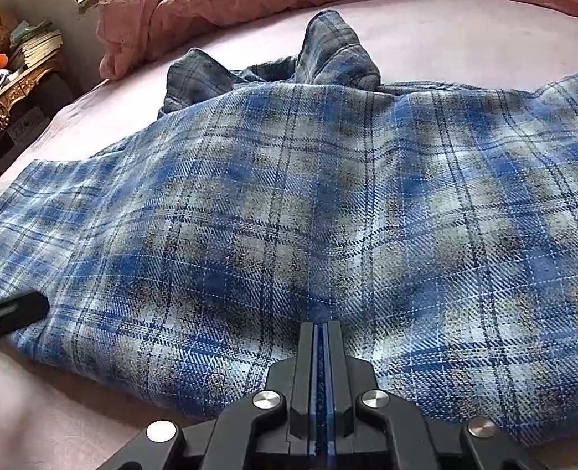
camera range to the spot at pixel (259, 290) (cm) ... 13
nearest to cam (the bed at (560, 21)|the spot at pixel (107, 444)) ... spot at pixel (107, 444)
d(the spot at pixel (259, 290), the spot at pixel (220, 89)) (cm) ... 21
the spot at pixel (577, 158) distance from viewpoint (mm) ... 108
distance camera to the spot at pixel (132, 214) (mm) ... 166
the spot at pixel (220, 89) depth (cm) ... 27
